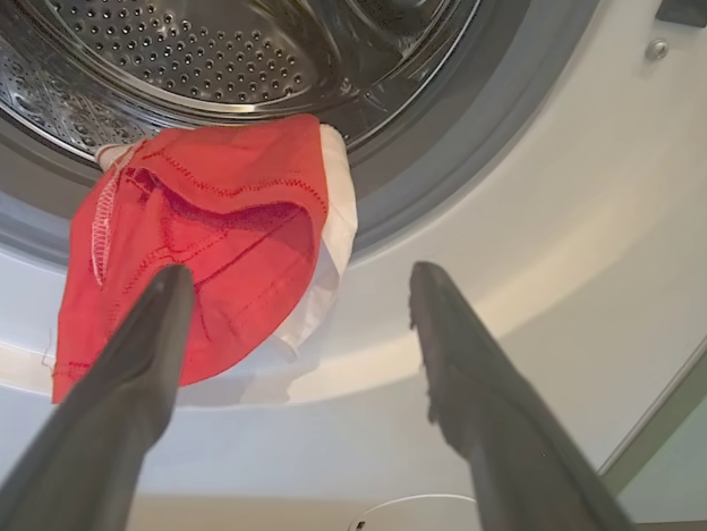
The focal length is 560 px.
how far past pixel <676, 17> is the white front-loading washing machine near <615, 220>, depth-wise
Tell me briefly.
Looks like 5.5 cm.
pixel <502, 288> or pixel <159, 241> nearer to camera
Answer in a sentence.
The closer one is pixel <159, 241>.
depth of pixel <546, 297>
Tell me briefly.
Looks like 29.9 cm.
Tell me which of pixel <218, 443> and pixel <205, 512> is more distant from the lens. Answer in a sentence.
The more distant is pixel <205, 512>.
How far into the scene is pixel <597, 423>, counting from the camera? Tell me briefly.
37.9 cm.
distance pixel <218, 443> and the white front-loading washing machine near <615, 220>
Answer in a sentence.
The distance is about 26.2 cm.
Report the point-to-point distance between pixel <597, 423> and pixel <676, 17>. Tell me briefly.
Straight line: 25.7 cm.
